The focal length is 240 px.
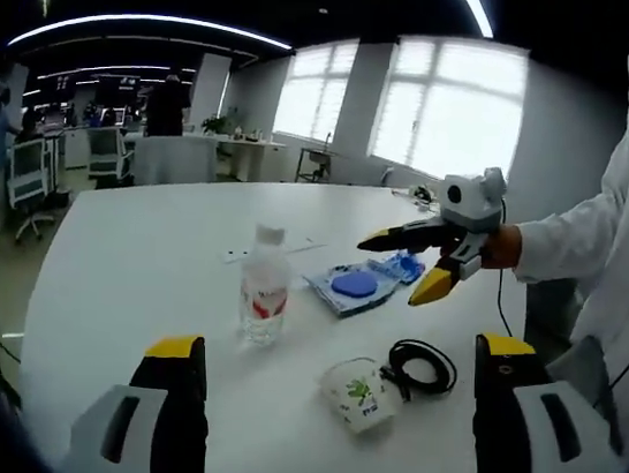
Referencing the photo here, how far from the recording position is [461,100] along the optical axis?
1943 mm

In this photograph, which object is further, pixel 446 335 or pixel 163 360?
pixel 446 335

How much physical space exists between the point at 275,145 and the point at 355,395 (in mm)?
3562

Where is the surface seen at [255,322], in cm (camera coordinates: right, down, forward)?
(-7.7, 10.8, 28.8)

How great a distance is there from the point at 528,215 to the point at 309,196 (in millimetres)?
2061

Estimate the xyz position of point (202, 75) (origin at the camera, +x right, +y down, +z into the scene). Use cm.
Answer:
(-270.8, -363.7, 425.6)

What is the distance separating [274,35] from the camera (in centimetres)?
329.1

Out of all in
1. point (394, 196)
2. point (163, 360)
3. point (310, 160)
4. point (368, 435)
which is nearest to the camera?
point (163, 360)

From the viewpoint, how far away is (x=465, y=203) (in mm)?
246

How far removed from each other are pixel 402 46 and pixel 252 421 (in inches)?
141.28

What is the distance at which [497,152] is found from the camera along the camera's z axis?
5.853 feet

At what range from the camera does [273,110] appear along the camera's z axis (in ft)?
14.378

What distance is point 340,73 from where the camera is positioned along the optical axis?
3104mm

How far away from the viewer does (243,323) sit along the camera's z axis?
0.307 m

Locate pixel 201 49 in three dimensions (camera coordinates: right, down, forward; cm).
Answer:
(-275.2, -420.1, 385.6)

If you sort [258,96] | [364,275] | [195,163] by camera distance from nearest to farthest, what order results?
1. [364,275]
2. [195,163]
3. [258,96]

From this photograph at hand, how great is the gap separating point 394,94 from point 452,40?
1075mm

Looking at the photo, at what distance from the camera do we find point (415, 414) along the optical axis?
234mm

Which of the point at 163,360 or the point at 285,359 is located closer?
the point at 163,360

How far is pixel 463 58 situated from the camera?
177.1 cm

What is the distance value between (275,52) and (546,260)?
5720 mm

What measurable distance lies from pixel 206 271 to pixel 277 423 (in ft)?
1.029

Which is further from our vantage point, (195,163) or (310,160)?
(310,160)
